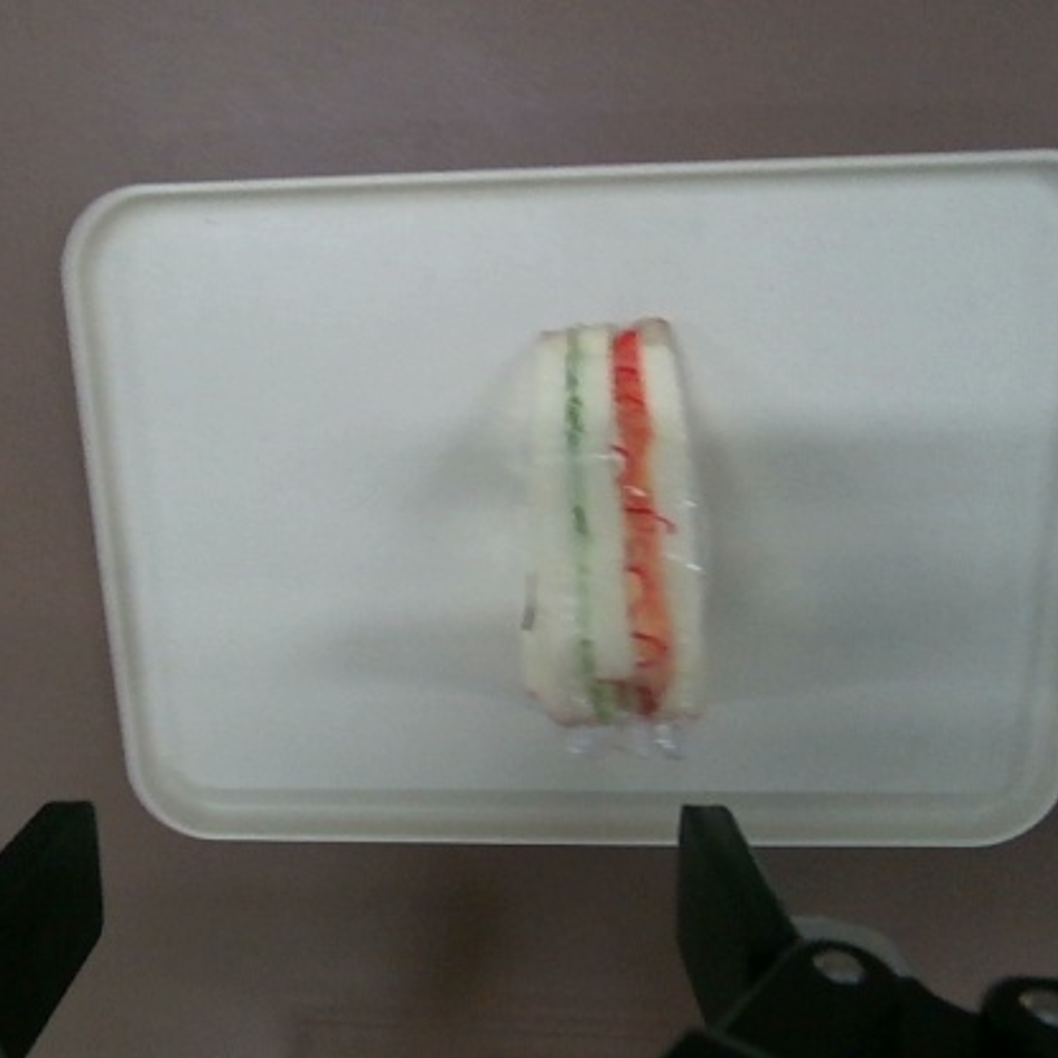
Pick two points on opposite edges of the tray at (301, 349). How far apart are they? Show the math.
True size ~ 27.0 cm
Opposite edges: (595, 168), (621, 841)
Size in pixels = sqrt((621 - 595)**2 + (841 - 168)**2) = 674 px
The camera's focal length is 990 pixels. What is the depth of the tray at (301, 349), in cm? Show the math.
Distance = focal length * true size / size in pixels = 990 * 27.0 / 674 = 39.7 cm
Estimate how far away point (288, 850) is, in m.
0.429
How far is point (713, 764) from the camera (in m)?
0.403
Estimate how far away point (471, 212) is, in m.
0.357
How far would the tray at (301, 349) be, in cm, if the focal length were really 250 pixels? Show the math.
Distance = focal length * true size / size in pixels = 250 * 27.0 / 674 = 10.0 cm
